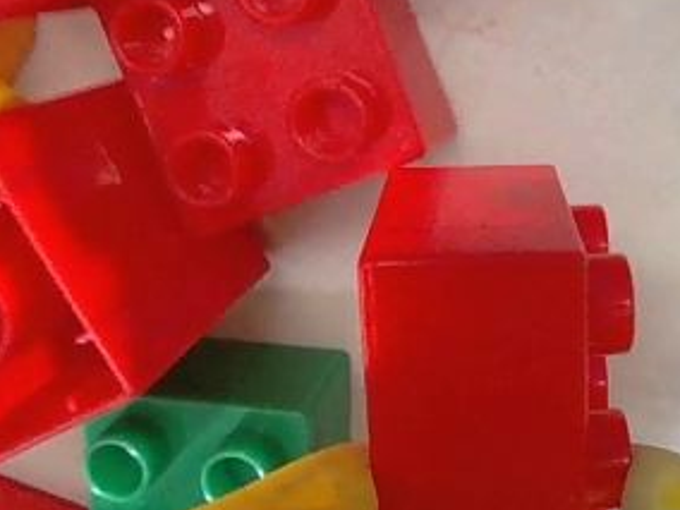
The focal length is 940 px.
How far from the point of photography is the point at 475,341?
0.078 m

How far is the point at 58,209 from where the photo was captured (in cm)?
10.0

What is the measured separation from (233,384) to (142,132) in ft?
0.121

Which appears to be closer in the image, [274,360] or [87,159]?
[87,159]

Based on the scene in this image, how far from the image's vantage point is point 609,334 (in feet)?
0.275

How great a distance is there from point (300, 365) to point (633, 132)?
0.185 ft

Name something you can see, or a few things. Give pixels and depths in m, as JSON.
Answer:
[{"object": "red lego", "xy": [480, 310], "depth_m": 0.077}]

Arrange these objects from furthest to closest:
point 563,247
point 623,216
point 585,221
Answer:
point 623,216, point 585,221, point 563,247

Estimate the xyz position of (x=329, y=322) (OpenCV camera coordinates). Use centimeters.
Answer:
(-0.1, 0.9, 13.9)

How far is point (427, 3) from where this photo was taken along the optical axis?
0.120 meters

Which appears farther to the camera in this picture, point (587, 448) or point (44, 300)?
point (44, 300)

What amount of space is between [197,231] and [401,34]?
0.110 ft

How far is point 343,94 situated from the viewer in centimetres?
10.5

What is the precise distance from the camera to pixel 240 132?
0.362 feet

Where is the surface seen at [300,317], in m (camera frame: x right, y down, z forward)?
(-0.005, 0.009, 0.140)

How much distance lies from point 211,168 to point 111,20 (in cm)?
2.0

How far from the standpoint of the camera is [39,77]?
139 millimetres

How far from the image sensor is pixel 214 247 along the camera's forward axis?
0.397 ft
